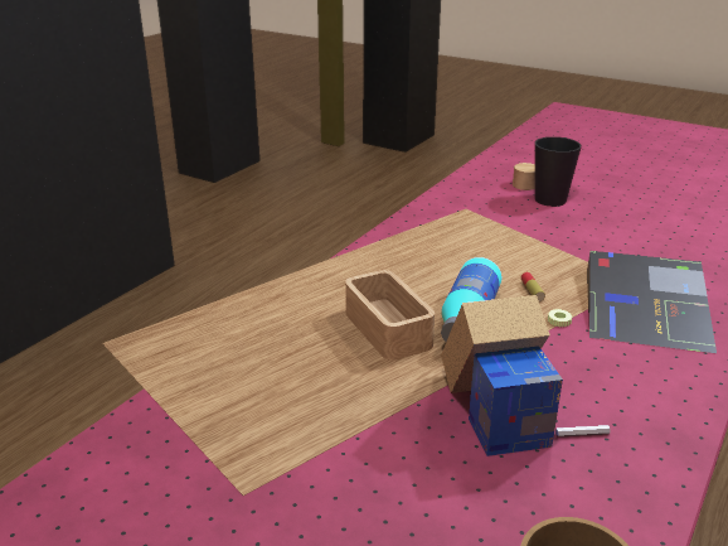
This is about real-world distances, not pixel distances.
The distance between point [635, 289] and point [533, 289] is 120 millimetres.
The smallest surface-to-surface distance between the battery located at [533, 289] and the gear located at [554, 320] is 31 millimetres.
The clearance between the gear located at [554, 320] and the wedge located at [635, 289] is 20 millimetres.
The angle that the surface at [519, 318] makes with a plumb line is 61°.
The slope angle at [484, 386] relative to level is 89°.
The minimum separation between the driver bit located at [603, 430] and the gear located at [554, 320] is 177 millimetres.
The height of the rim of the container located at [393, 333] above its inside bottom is 36 millimetres.
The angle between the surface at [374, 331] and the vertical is 0°.
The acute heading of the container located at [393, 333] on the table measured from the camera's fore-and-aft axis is 26°.
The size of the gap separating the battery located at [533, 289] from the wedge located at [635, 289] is 51 millimetres.
